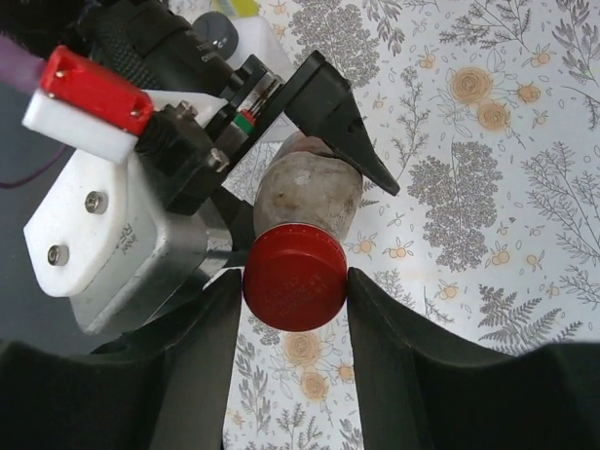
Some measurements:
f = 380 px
Q: how far away is the spot at <131, 129> from the camera in this shot
Report lengths in meters. Answer in JSON.
A: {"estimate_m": 0.072}
Q: How much distance separates the camera from the bottle at <312, 190> in meters? Answer in JSON.
A: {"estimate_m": 0.182}
Q: What is the true 3D distance from the bottle at <312, 190> to the spot at <531, 174> in meters? Answer in JSON.
A: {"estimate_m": 0.290}
Q: How far is the spot at <441, 192> to the spot at <214, 343> in meters? Answer in JSON.
A: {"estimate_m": 0.340}
Q: The spot at <154, 406> nearer to the lens than the spot at <531, 174>? Answer in JSON.
A: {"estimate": true}
Q: The spot at <131, 129> is how far from the spot at <532, 125> in meters? Answer in JSON.
A: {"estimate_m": 0.407}
Q: What's the z-distance of the spot at <243, 26> from the camera in meters? Answer in JSON.
A: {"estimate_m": 0.285}
